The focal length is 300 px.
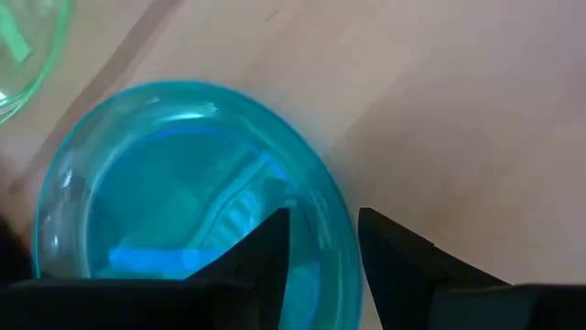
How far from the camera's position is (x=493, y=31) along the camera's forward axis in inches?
4.29

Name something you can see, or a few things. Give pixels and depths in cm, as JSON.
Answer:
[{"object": "small translucent blue-teal plate", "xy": [157, 184], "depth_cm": 13.9}]

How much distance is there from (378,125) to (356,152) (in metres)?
0.014

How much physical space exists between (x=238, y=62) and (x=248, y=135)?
34 mm

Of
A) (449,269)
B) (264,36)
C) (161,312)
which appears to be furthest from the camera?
(264,36)

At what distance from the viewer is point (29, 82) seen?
0.161 meters

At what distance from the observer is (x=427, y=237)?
11.9 cm

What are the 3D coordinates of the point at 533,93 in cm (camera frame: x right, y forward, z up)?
(8.7, 10.7, 2.7)

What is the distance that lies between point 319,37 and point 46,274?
0.611ft

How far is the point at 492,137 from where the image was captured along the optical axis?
4.38 inches

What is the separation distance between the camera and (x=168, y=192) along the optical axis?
13.8 centimetres

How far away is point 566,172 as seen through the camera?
106mm

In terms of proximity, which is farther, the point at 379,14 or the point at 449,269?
the point at 379,14

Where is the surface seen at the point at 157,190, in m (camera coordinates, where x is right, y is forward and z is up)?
(-0.065, 0.139, -0.010)

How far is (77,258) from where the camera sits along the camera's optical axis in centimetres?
15.2

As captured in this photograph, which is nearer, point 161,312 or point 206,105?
point 161,312

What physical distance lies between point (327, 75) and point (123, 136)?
0.101 m

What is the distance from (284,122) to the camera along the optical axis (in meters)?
0.129
